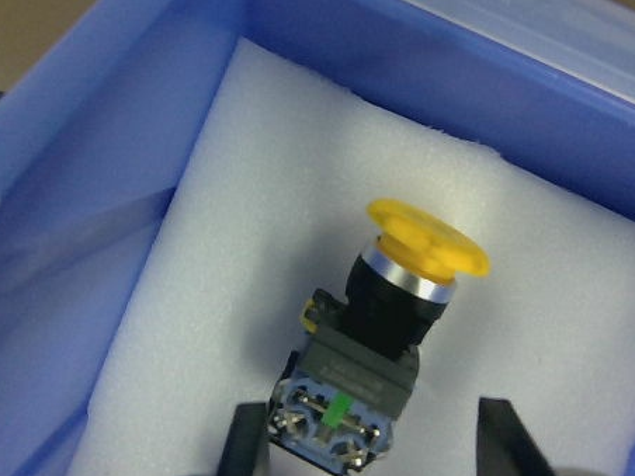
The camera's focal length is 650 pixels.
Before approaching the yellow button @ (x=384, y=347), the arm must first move 0.6 centimetres to the right and 1.2 centimetres up.
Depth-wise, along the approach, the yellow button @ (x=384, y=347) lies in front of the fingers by 3.4 centimetres.
